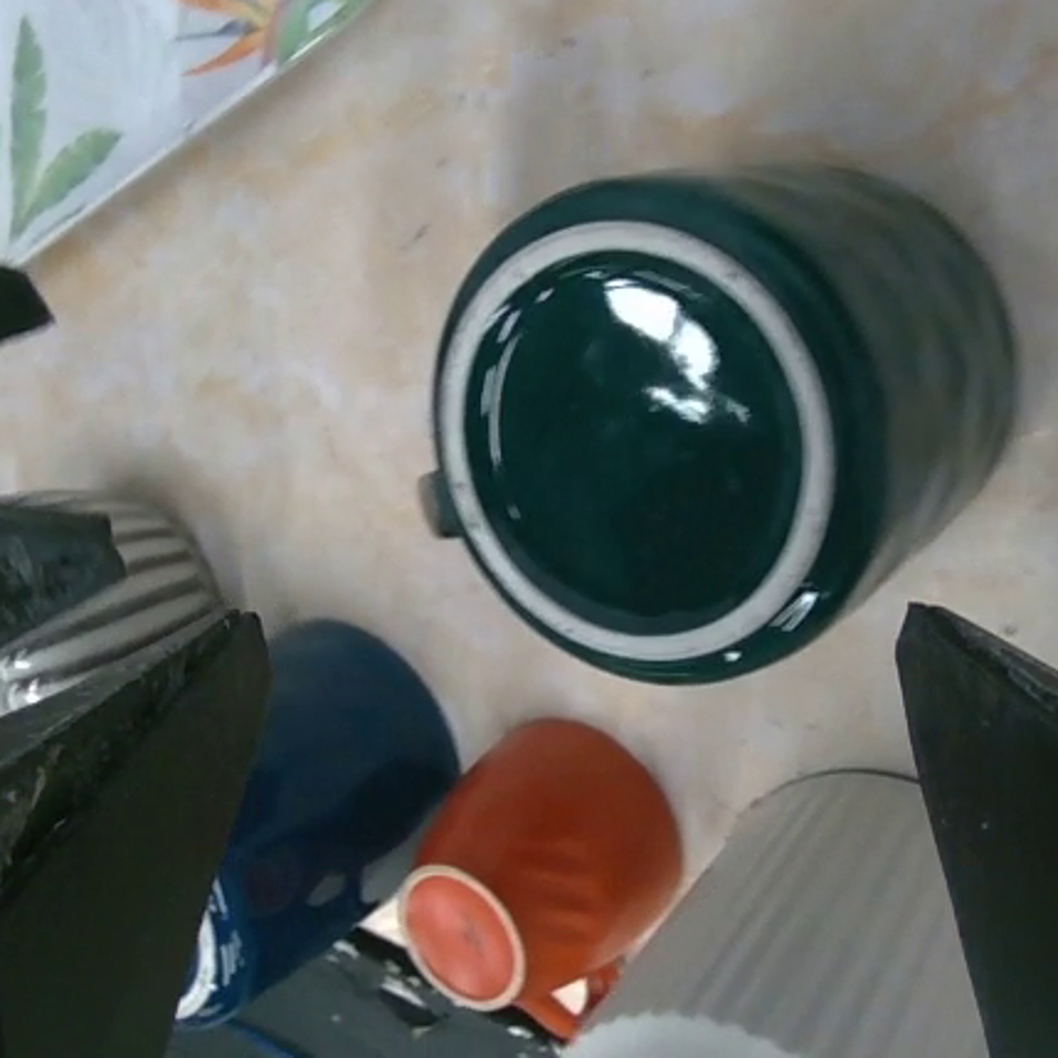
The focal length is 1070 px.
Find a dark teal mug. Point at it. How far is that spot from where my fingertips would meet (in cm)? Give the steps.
Where the fingertips would meet: at (581, 626), depth: about 14.9 cm
Dark teal mug: at (728, 361), depth: about 15.2 cm
Ahead = object depth - fingertip depth = 15.2 - 14.9 = 0.3 cm
Right of the fingertips: about 2.1 cm
Down from the fingertips: about -3.7 cm
Straight-line distance = sqrt(ahead^2 + right^2 + down^2) = sqrt(0.3^2 + 2.1^2 + (-3.7)^2) = 4.3 cm
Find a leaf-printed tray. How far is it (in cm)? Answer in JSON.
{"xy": [18, 25], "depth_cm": 33.8}
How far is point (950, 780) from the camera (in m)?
0.128
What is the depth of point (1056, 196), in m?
0.204
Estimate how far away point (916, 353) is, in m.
0.165
